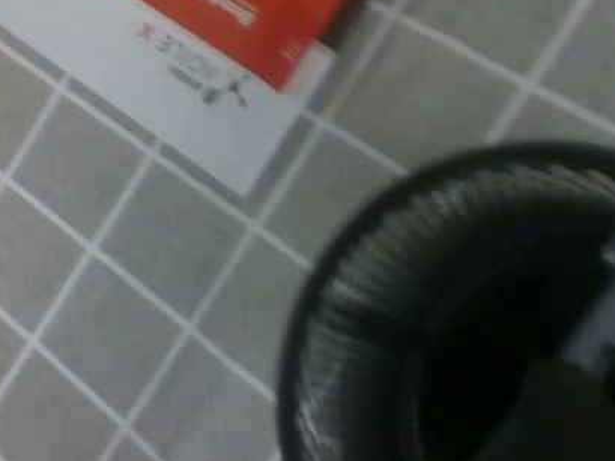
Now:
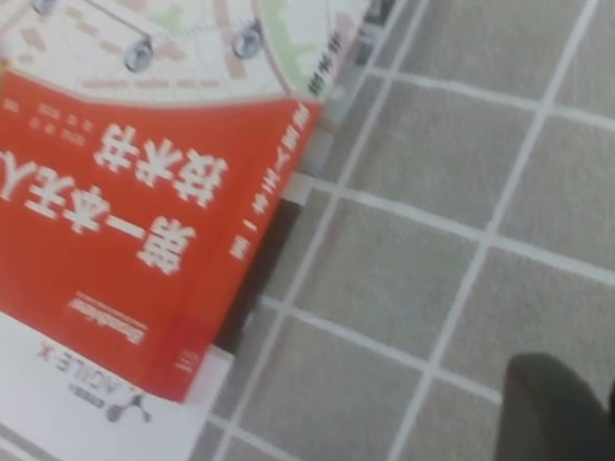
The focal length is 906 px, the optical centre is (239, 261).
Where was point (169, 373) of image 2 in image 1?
[273, 59]
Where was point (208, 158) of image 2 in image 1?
out of view
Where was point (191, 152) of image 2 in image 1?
out of view
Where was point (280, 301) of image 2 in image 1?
[389, 6]
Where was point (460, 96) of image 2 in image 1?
out of view
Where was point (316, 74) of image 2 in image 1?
out of view
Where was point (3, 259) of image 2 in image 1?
out of view
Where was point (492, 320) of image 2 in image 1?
[597, 44]
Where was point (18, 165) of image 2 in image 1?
out of view
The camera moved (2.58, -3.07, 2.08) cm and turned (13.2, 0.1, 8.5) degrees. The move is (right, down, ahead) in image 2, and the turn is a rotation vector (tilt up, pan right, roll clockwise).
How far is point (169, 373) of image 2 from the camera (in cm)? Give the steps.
In image 1: (273, 59)
Lens distortion: small
Without the rotation = (273, 59) rotated by (-13.2, -0.1, -8.5) degrees = (256, 268)
Shift in y = 268 − 373 = -105 px
Pixels from centre = 268 − 261 = 7 px
Depth = (focal length × move down − pixels from centre × move ahead) / shift = (906 × (-3.07) − 7 × 2.08) / (-105) = (-2781.42 − 14.56) / (-105) = -2795.98 / (-105) = 26.6 cm
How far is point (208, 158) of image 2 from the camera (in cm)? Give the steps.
In image 1: out of view, so can't triangulate
Depth ≈ 27.3 cm
